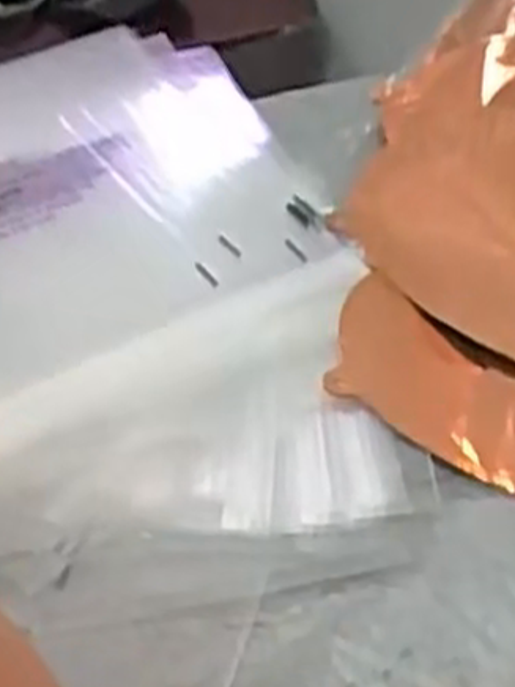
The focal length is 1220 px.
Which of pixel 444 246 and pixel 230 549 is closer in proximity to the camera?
pixel 230 549

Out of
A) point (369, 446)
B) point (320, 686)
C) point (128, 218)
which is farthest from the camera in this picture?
point (128, 218)

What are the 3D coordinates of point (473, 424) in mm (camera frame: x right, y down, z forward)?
(86, 33, 490)

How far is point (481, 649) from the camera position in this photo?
1.371ft

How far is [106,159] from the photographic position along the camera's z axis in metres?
0.56

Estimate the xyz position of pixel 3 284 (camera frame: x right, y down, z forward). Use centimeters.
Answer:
(-10.5, -2.4, 50.3)

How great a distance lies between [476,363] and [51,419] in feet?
0.59

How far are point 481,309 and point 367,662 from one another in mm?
180

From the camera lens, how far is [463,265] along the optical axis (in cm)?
54.6

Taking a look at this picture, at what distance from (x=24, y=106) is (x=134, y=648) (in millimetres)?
294

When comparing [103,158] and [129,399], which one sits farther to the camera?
[103,158]

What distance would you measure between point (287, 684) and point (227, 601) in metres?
0.04

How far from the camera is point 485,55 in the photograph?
663 mm

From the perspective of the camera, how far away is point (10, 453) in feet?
1.45

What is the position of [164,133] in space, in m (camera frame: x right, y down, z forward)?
(-0.044, -0.097, 0.576)

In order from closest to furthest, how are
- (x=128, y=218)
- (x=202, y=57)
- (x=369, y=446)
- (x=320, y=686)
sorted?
(x=320, y=686)
(x=369, y=446)
(x=128, y=218)
(x=202, y=57)

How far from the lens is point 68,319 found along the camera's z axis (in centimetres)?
49.5

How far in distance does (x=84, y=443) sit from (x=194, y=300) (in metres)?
0.09

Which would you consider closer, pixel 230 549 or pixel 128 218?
pixel 230 549

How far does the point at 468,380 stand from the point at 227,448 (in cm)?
11.3

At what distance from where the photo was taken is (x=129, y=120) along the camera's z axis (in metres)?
0.58

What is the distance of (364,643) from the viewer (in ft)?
1.34

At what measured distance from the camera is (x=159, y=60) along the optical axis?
0.62 m
